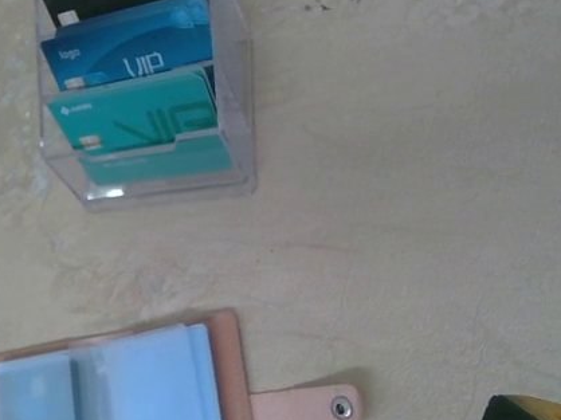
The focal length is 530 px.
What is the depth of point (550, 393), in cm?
21.5
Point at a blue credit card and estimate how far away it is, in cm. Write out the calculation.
Pixel: (157, 36)
Endpoints: (121, 11), (138, 77)
Size in the image = √((138 - 121)² + (77 - 11)²) = 68 px
Actual size ≈ 3.3 cm
Distance from the camera = focal length × actual size / size in the image = 530 × 3.3 / 68 = 25.7 cm
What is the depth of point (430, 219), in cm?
24.7
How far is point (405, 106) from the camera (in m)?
0.263
